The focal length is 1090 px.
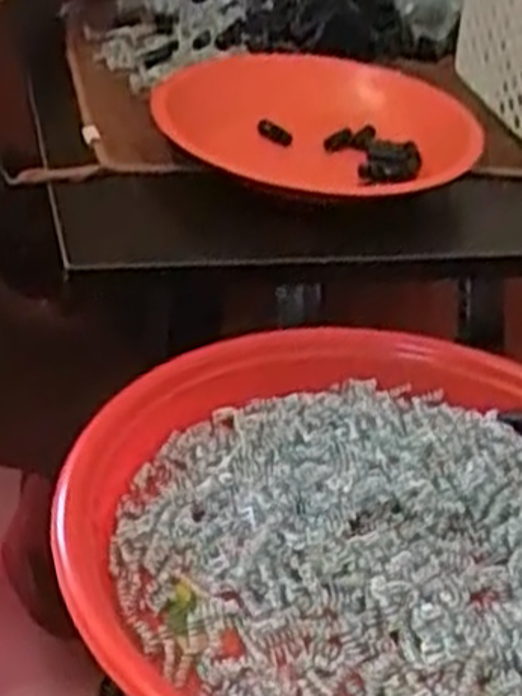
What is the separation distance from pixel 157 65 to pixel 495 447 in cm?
44.6

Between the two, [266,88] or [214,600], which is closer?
[214,600]

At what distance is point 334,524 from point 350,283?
0.345 meters

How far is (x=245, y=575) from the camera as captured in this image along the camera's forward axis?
0.377 meters

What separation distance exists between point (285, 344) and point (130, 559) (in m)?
0.131

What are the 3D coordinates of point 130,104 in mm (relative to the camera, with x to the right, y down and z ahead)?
(-87, -161, 748)

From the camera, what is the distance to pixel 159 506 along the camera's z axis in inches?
15.81

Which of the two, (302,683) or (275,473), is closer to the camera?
(302,683)

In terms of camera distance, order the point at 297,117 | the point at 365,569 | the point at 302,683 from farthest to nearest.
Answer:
the point at 297,117, the point at 365,569, the point at 302,683

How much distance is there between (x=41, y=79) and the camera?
1.018 metres

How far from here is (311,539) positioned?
1.283ft

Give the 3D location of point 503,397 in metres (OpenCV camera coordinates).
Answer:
(0.104, 0.022, 0.475)

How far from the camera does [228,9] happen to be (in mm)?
881

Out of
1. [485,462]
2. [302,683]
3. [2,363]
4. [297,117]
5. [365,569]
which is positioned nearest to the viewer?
[302,683]

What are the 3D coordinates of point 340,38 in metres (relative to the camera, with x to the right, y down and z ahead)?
(0.057, -0.222, 0.822)

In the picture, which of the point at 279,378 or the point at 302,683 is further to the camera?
the point at 279,378

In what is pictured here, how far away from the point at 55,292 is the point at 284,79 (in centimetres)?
27.1

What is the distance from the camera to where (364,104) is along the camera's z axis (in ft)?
2.362

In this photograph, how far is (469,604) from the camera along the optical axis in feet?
1.247

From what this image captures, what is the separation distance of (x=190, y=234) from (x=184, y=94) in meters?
0.089

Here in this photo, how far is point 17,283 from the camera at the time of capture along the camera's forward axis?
0.890m

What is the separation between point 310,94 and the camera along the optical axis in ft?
2.369

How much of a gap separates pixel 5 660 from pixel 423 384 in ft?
3.105
